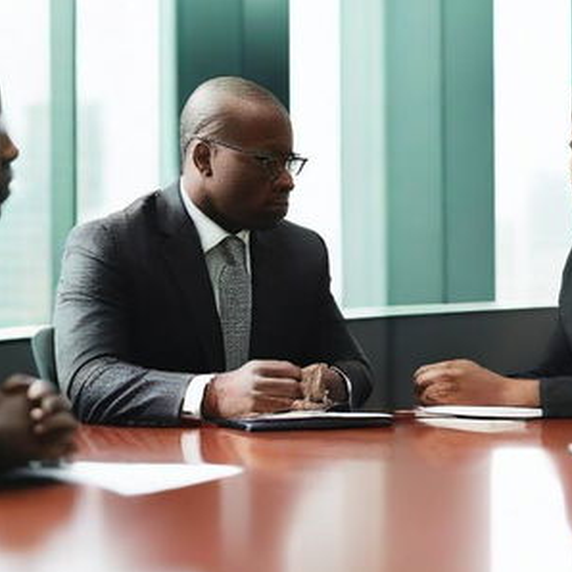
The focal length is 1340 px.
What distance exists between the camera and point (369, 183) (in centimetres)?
709

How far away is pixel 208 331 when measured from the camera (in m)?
3.08

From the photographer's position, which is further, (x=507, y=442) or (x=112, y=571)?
(x=507, y=442)

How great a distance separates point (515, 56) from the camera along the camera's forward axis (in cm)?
697

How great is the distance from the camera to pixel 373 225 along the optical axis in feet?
23.4

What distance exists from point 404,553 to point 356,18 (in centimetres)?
572

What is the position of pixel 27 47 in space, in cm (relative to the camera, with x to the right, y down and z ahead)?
(-95, -88, 492)

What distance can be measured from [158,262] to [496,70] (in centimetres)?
435

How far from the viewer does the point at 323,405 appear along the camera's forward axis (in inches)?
115

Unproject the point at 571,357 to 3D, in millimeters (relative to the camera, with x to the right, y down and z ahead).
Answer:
(738, 187, 3446)

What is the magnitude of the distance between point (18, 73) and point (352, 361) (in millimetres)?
2202

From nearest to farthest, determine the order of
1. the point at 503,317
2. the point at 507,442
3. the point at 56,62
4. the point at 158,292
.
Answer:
the point at 507,442 < the point at 158,292 < the point at 56,62 < the point at 503,317

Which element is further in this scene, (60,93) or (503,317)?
(503,317)

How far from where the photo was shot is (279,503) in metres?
1.87

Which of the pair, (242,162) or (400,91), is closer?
(242,162)

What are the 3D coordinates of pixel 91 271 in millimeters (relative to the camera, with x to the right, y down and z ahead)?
(-431, -34, 3000)

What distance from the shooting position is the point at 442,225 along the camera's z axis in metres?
7.05

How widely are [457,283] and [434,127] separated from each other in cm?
83

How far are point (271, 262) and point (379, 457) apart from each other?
3.42ft

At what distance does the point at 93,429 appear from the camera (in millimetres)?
2751

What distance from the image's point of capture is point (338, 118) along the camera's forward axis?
6.87 m

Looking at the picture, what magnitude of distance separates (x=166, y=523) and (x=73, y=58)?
365 cm

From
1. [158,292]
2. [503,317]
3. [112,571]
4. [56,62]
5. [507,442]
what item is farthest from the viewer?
[503,317]
